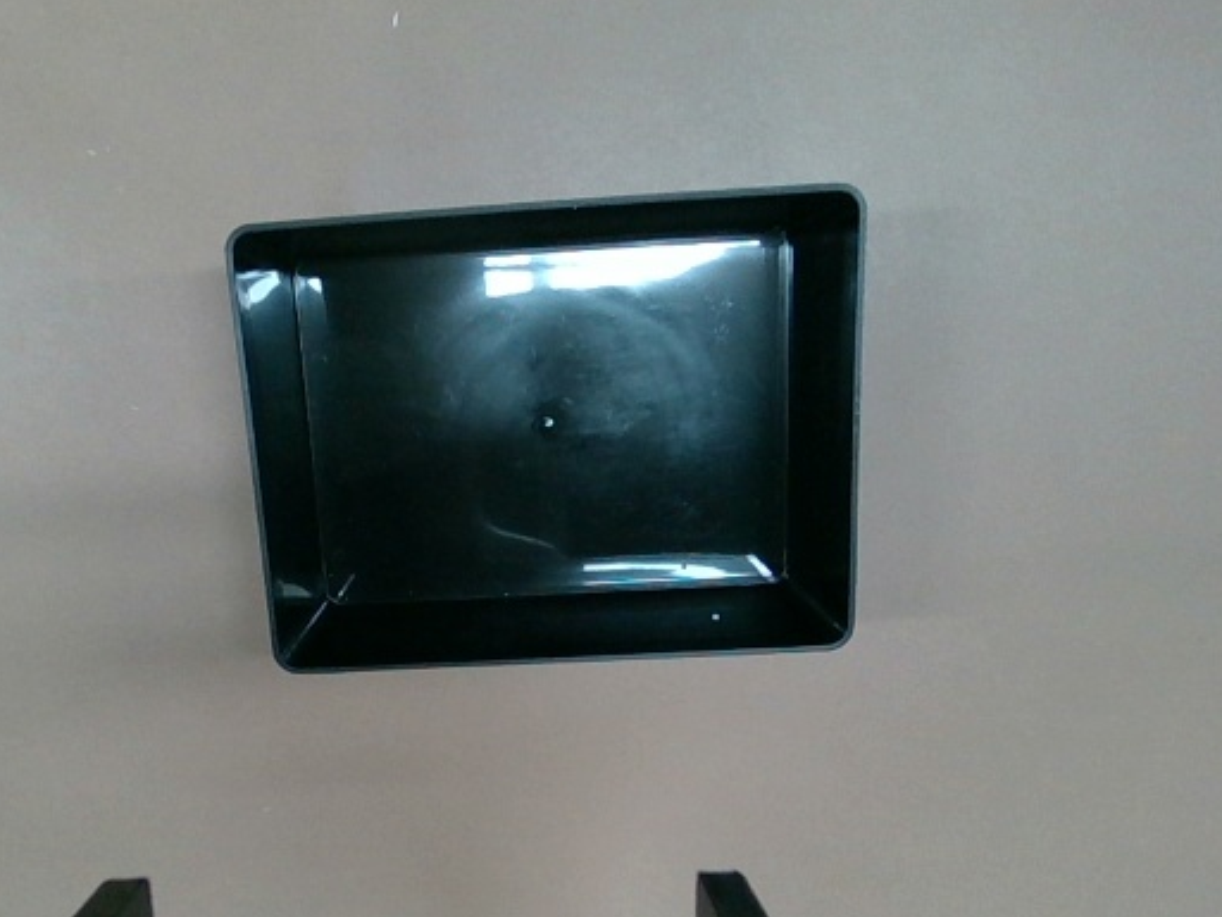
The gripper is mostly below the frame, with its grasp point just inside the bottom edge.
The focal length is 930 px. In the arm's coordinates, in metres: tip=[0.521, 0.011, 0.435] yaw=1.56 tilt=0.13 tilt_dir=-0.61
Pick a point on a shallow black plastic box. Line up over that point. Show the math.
Shallow black plastic box: at (549, 422)
Going straight down, the gripper lands at: (513, 497)
Offset right in the image ≈ 0.022 m
Offset up in the image ≈ 0.047 m
Image right, in the arm's axes = (cos(yaw), sin(yaw)) = (cos(1.56), sin(1.56)) = (0.011, 1.000)
Image up, in the arm's axes = (-sin(yaw), cos(yaw)) = (-1.000, 0.011)
Move = offset right · image right + offset up · image up = 0.022 · (0.011, 1.000) + 0.047 · (-1.000, 0.011) = (-0.047, 0.023) m
New position = tip + move = (0.521, 0.011) + (-0.047, 0.023) = (0.474, 0.034) m
Distance to move = √((-0.047)² + 0.023²) = 0.052 m
Lined up to begin with (within 0.02 m)? 0.052 ≥ 0.02, so no
